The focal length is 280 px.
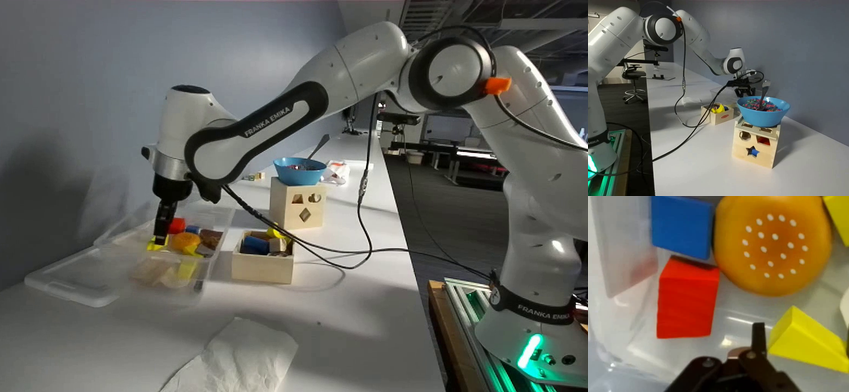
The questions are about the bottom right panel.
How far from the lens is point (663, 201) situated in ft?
0.54

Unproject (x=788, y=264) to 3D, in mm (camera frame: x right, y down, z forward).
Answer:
(41, -17, 159)

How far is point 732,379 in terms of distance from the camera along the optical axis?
114 millimetres

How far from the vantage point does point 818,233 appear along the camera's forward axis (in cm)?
14.5

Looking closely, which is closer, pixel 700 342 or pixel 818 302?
pixel 818 302

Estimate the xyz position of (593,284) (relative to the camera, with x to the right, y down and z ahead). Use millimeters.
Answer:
(-108, -8, 265)

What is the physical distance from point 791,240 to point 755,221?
0.02 metres

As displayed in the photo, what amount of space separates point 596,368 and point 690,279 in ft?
0.64

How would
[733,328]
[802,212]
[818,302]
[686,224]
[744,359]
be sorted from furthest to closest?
[733,328] > [818,302] > [686,224] > [802,212] > [744,359]

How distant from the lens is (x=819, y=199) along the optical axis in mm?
144

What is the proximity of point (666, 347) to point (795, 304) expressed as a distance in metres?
0.14

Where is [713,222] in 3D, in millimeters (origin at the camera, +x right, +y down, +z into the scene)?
(-2, -42, 169)

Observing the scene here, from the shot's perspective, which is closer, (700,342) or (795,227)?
(795,227)

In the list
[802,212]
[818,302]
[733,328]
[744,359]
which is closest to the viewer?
[744,359]

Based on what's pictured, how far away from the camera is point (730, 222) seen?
15.8 centimetres

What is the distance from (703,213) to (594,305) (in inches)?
6.64

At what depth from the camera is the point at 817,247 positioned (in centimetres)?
14.9

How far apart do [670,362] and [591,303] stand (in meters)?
0.09

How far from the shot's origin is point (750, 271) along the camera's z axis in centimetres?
16.8

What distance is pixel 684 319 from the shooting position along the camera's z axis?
0.19m

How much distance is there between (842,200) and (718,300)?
4.69 inches

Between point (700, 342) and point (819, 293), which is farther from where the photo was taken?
point (700, 342)

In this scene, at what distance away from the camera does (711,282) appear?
175 millimetres
